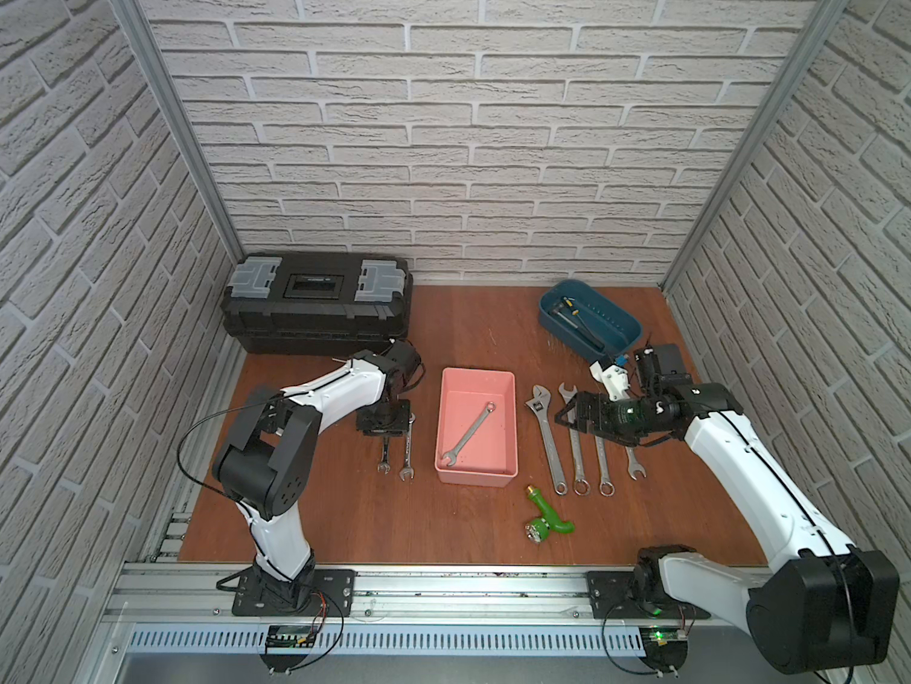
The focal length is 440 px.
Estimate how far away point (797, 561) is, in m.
0.40
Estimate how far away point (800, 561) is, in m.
0.40
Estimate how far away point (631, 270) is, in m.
1.24
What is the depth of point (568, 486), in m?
0.88
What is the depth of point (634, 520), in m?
0.84
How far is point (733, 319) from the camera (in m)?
1.00
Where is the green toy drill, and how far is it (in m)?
(537, 530), 0.792 m
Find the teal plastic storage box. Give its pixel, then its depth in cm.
(602, 332), 114.2 cm
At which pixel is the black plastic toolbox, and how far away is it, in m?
(366, 303), 0.961 m
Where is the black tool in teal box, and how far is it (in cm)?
(565, 307), 117.0 cm
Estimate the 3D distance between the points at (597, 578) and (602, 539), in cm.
7.4
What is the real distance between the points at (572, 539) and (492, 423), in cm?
26.9
